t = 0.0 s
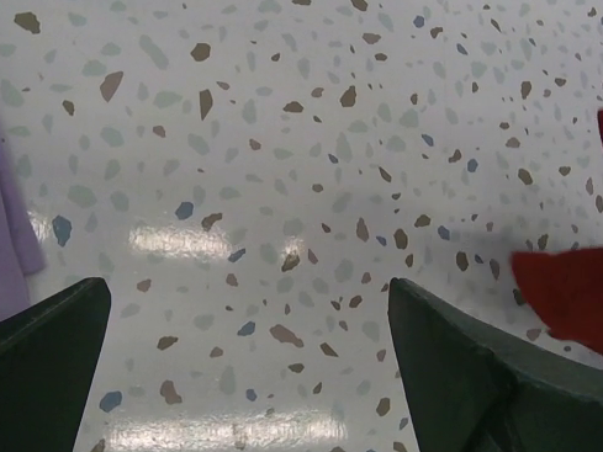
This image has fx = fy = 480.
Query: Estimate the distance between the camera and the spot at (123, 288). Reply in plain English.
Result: The distance between the camera and the spot at (123, 288) comes out to 342 millimeters.
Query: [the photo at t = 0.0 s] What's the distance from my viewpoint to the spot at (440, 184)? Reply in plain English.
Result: The distance between the lens and the spot at (440, 184) is 472 millimeters.
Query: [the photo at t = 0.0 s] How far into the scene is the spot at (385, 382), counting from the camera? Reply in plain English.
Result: The z-distance from the camera to the spot at (385, 382) is 417 millimeters.
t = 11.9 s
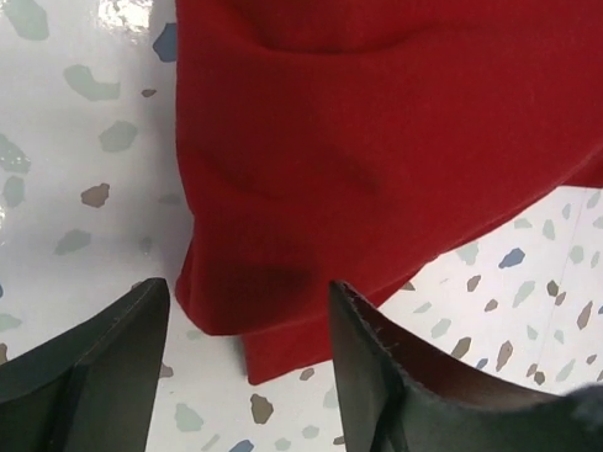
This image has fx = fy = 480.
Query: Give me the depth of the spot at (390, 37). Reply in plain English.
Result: Judging by eye, the spot at (390, 37) is 147 millimeters from the camera.
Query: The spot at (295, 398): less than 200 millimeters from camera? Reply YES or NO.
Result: NO
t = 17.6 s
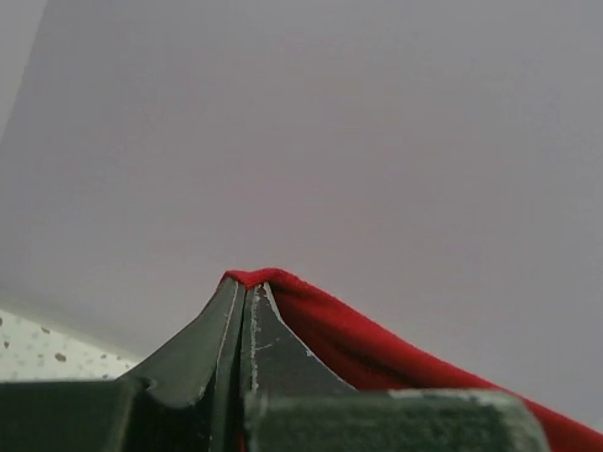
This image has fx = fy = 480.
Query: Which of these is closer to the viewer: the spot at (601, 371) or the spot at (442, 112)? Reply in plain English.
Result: Checking the spot at (601, 371) against the spot at (442, 112), the one with less depth is the spot at (442, 112).
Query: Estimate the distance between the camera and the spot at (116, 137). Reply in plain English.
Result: The depth of the spot at (116, 137) is 668 millimeters.
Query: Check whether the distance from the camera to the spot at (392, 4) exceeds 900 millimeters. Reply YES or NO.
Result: NO
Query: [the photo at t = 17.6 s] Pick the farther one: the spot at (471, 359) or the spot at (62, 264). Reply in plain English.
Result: Looking at the spot at (471, 359) and the spot at (62, 264), the one further back is the spot at (471, 359).
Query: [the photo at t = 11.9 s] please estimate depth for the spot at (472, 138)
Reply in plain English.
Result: From the lens, the spot at (472, 138) is about 167 millimeters away.
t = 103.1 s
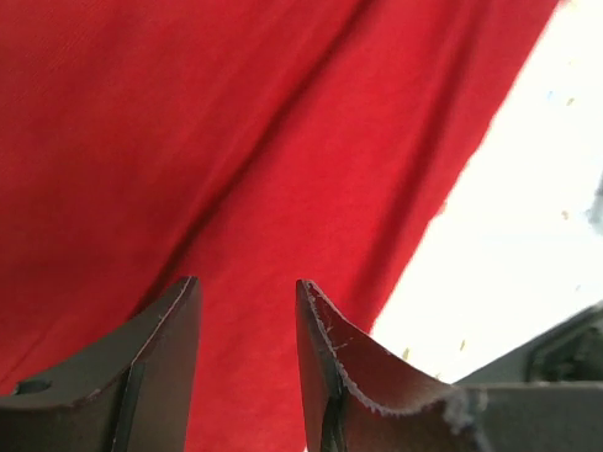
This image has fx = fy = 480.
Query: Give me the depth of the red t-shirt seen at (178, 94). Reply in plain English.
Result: The distance between the lens and the red t-shirt seen at (178, 94) is 161 millimeters.
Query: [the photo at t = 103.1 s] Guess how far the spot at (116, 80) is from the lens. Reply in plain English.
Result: Looking through the camera, the spot at (116, 80) is about 145 millimeters away.
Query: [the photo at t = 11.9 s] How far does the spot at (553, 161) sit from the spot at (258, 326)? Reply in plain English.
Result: The distance separating the spot at (258, 326) and the spot at (553, 161) is roughly 126 millimeters.
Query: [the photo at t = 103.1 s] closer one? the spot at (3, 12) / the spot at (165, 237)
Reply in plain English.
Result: In the depth comparison of the spot at (3, 12) and the spot at (165, 237), the closer one is the spot at (3, 12).
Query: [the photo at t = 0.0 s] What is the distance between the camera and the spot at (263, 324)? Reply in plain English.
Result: From the lens, the spot at (263, 324) is about 381 millimeters away.
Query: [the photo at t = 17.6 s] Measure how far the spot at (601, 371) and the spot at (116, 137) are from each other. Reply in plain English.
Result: The distance separating the spot at (601, 371) and the spot at (116, 137) is roughly 952 millimeters.
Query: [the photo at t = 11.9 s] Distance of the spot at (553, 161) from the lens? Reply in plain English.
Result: Judging by eye, the spot at (553, 161) is 185 millimeters from the camera.
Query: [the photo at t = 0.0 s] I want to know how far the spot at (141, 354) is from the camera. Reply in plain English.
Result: The spot at (141, 354) is at a depth of 340 millimeters.
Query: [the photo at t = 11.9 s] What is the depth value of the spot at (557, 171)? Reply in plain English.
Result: The distance between the lens and the spot at (557, 171) is 189 millimeters.
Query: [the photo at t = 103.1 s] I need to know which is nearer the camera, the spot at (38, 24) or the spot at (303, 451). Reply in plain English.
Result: In the comparison between the spot at (38, 24) and the spot at (303, 451), the closer to the camera is the spot at (38, 24).
